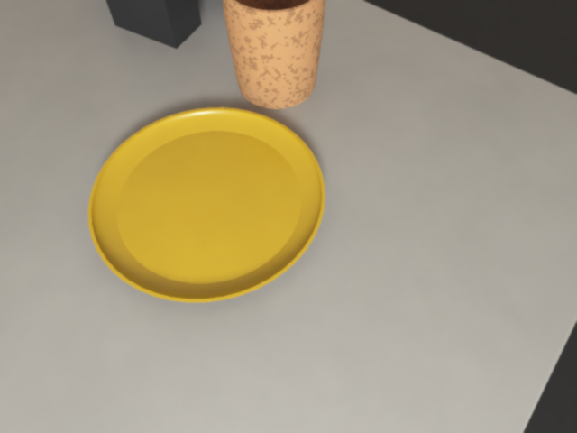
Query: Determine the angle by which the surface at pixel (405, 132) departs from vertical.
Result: 90 degrees.
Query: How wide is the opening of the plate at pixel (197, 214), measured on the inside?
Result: 13.9 cm.
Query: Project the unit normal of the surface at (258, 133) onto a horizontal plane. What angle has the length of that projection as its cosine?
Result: 69 degrees.
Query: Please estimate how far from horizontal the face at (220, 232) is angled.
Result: 0 degrees.
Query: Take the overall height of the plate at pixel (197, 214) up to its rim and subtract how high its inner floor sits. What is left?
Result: 0.8 cm.
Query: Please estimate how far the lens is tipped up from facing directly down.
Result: 32 degrees.
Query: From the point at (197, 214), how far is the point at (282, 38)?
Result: 11.9 cm.
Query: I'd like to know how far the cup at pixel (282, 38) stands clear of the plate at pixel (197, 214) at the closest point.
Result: 1.5 cm.
